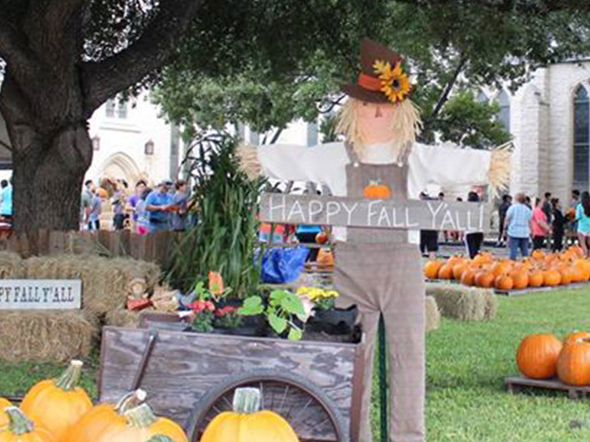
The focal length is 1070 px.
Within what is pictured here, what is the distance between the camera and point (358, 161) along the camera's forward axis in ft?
22.2

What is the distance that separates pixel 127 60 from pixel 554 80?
114 feet

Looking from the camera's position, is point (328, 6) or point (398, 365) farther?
point (328, 6)

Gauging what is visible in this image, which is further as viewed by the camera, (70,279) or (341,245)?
(70,279)

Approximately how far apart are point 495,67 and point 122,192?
2025 centimetres

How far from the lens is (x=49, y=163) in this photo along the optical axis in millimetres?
11191

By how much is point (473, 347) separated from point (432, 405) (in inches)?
116

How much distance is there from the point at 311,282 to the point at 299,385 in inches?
342

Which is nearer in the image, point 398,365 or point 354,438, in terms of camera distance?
point 354,438

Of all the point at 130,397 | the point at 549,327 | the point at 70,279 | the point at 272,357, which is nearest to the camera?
the point at 130,397

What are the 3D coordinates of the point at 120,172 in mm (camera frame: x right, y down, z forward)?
(-8368, -2396, 53240)

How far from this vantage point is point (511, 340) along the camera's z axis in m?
10.9

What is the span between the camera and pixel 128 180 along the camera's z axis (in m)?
53.3

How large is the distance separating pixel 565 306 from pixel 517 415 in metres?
7.98

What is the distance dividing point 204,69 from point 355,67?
112 inches

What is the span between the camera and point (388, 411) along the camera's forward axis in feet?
21.3

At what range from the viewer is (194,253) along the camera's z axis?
11.7 m

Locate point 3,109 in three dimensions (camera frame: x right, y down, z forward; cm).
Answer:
(-290, -113, 1116)

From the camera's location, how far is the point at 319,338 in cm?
561

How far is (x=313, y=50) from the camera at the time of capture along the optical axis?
1506 centimetres

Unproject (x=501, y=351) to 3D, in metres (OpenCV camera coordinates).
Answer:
(1.96, 1.24, 10.11)

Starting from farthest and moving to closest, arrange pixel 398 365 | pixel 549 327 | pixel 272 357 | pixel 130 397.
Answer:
pixel 549 327, pixel 398 365, pixel 272 357, pixel 130 397

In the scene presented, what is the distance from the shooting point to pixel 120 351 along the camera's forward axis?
5.49 meters
